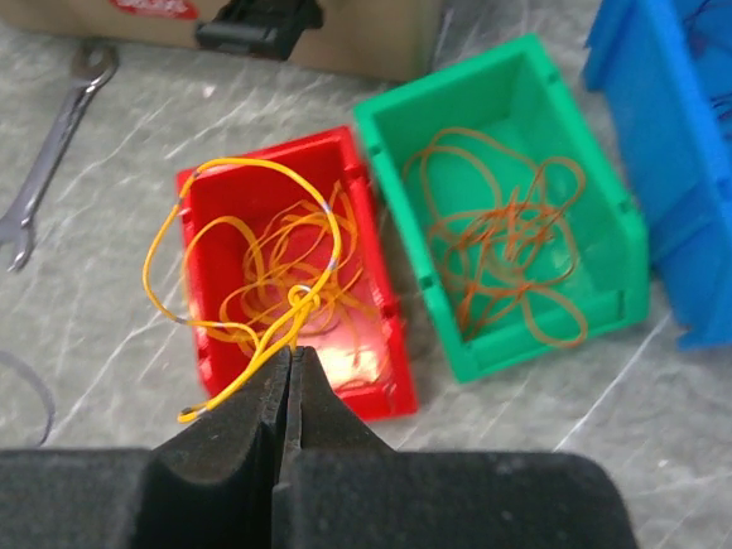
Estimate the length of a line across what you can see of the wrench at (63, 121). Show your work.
Real span ≈ 19.8 cm
Edge pixels: (7, 243), (99, 45)
Span in the image = √((99 − 7)² + (243 − 45)²) = 218 px
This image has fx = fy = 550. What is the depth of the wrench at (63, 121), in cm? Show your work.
Depth = focal length × real span ÷ span in the image = 550 × 19.8 ÷ 218 = 50.0 cm
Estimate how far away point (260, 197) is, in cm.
38.7
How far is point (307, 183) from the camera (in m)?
0.36
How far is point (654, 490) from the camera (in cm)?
32.7
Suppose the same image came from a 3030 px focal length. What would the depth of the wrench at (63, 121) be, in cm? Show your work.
Depth = focal length × real span ÷ span in the image = 3030 × 19.8 ÷ 218 = 275.2 cm
